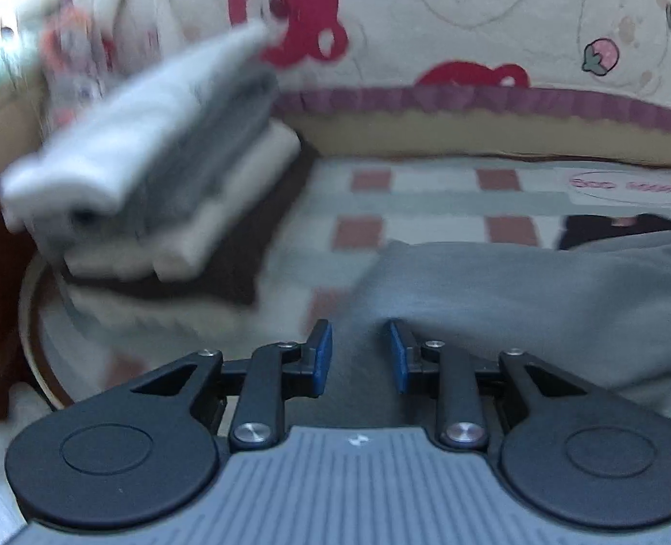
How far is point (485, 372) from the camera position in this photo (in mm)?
91

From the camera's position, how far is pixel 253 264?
384mm

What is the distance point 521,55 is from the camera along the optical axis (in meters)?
0.45

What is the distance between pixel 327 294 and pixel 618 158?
59.5 cm

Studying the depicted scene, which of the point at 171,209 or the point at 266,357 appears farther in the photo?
the point at 171,209

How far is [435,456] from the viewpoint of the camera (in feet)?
0.20

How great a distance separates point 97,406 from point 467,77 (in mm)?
618

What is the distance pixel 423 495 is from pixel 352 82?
619mm

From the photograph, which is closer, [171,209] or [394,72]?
[171,209]

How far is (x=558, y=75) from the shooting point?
44.6cm

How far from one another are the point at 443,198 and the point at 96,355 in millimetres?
577

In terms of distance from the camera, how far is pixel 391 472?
0.194 ft

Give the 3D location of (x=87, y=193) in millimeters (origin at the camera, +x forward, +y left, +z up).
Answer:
(231, 197, 58)

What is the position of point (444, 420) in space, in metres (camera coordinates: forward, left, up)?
(0.069, -0.023, -0.032)

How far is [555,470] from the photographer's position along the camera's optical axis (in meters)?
0.05

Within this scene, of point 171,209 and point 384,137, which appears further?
point 384,137

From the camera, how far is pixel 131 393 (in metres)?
0.08

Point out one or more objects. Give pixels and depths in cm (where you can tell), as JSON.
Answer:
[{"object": "grey garment", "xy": [546, 294]}, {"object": "bear-print quilt", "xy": [449, 19], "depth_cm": 44.1}]
